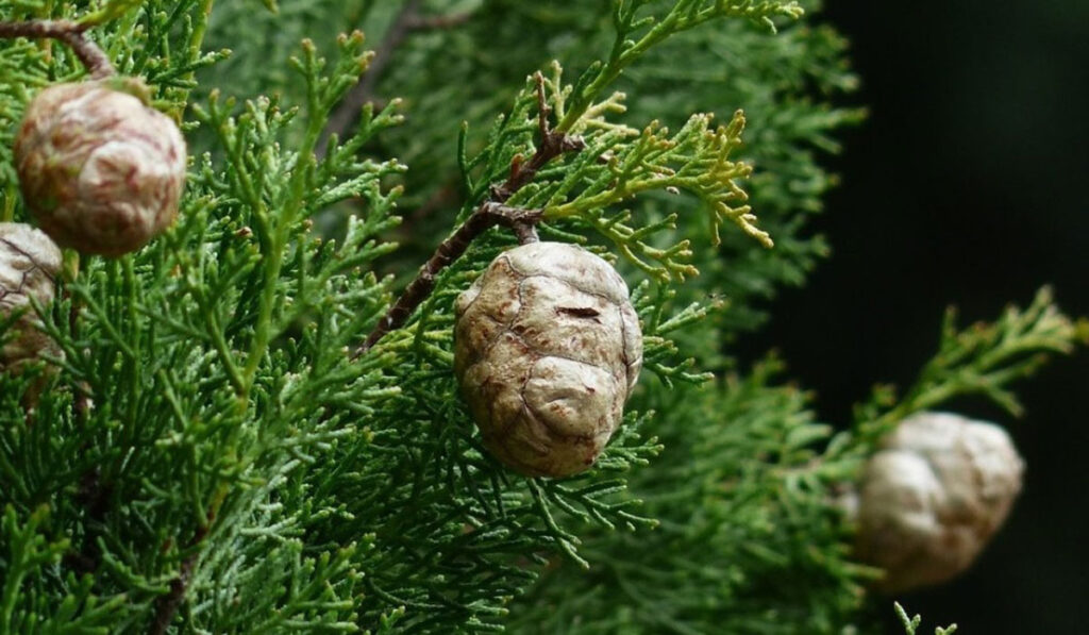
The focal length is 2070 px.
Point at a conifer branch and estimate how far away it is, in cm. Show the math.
Pixel: (483, 219)
Opposite edges: (354, 358), (560, 132)
Span in pixels = sqrt((560 - 354)^2 + (358 - 132)^2) = 306 px
Physical span ≈ 4.5 cm
Depth = focal length * physical span / span in pixels = 2070 * 4.5 / 306 = 30.4 cm
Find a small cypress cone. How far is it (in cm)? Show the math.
Pixel: (548, 356)
Opposite edges: (546, 473), (548, 243)
Span in pixels = sqrt((548 - 546)^2 + (473 - 243)^2) = 230 px
Physical span ≈ 3.1 cm
Depth = focal length * physical span / span in pixels = 2070 * 3.1 / 230 = 27.9 cm
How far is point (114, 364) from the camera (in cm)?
28.4
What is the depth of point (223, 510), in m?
0.278
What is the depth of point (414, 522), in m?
0.314
